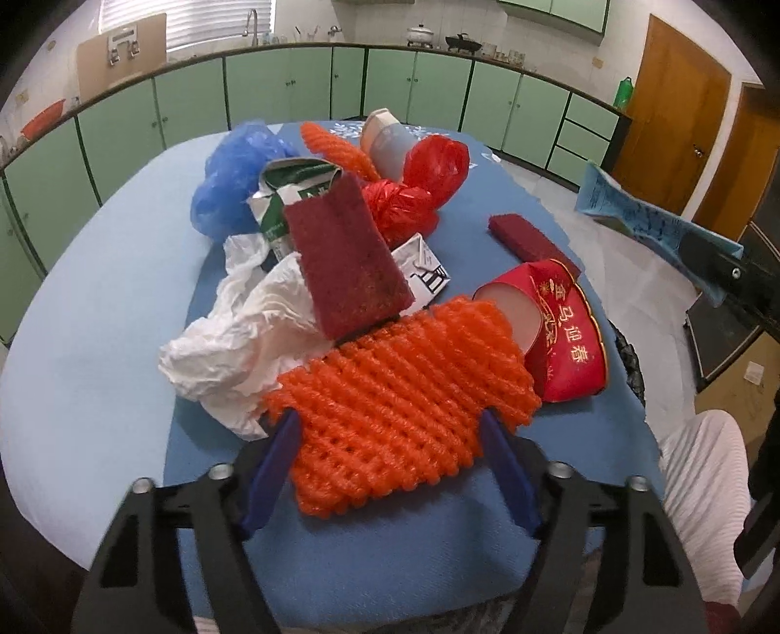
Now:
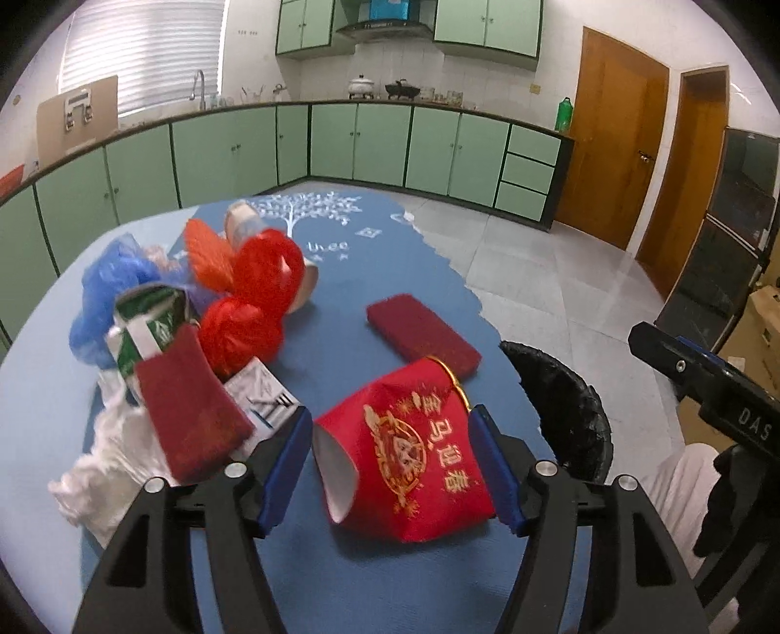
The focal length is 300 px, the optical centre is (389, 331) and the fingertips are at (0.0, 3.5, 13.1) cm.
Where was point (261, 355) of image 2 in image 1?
[421, 232]
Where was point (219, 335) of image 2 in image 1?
[385, 206]
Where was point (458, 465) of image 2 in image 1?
[580, 342]
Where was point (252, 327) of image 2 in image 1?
[421, 205]
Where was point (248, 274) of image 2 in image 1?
[424, 162]
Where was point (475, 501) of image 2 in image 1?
[591, 372]
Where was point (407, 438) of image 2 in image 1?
[546, 314]
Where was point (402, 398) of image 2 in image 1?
[543, 281]
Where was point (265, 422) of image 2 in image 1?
[428, 287]
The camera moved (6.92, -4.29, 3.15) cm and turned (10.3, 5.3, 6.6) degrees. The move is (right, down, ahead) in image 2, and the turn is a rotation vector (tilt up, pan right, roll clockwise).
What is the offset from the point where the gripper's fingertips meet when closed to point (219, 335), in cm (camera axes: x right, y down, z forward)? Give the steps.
Match in image 1: (385, 206)
Lens distortion: too large to triangulate
Estimated depth ~ 14.4 cm
Right of the camera ~ -9.3 cm
Down from the camera ~ 0.2 cm
Offset = (right, down, depth) - fingertips = (-9.3, 0.2, 14.4) - (0.0, 3.5, 13.1) = (-9.3, -3.3, 1.3) cm
Between the fingers? no
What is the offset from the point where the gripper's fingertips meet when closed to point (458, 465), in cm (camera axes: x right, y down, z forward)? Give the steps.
Match in image 1: (580, 342)
Lens distortion: too large to triangulate
Estimated depth ~ 12.8 cm
Right of the camera ~ 3.3 cm
Down from the camera ~ 6.3 cm
Offset = (right, down, depth) - fingertips = (3.3, 6.3, 12.8) - (0.0, 3.5, 13.1) = (3.3, 2.8, -0.3) cm
Between the fingers? no
